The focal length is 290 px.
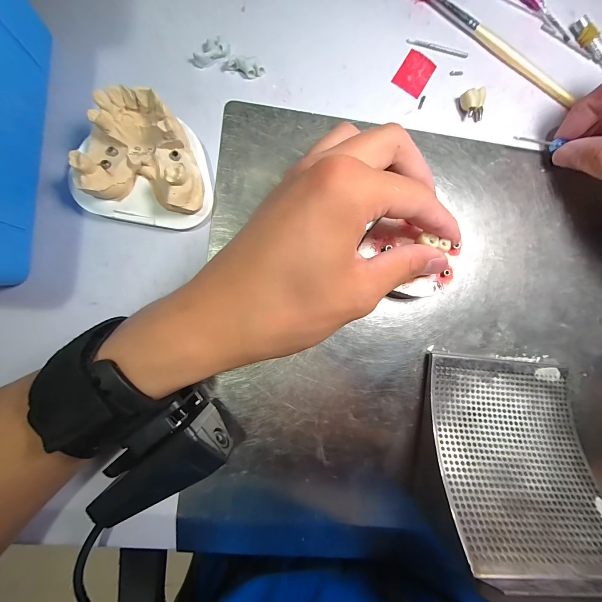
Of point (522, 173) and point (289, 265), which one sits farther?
point (522, 173)

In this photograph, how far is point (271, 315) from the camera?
11.6 centimetres

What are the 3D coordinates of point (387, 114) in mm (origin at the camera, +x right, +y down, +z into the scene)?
(58, -126, 193)

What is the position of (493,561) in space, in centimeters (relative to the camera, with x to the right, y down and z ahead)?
(9.1, 12.3, 13.5)

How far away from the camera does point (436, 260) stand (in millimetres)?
159

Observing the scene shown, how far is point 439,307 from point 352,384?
0.076 metres

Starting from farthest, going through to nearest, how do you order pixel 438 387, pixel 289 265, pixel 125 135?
pixel 438 387 > pixel 125 135 > pixel 289 265

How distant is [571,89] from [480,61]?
0.068m

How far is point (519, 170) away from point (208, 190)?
21.2cm

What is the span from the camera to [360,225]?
0.375ft

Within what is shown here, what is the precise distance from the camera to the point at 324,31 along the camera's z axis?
0.189m

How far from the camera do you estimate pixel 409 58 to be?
19.4cm

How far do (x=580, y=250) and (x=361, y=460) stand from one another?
0.703 feet

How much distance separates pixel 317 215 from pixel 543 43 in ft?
0.801

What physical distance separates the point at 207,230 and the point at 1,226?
9.9cm

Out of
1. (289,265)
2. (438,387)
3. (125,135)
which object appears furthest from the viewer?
(438,387)

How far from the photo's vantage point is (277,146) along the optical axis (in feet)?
0.606

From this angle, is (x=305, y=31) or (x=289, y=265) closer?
(x=289, y=265)

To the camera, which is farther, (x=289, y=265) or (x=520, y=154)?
(x=520, y=154)

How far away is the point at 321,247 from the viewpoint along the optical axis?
11.1 cm

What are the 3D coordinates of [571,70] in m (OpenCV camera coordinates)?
(0.192, -0.163, 0.203)

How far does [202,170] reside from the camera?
0.170 metres

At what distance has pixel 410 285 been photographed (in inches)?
6.86
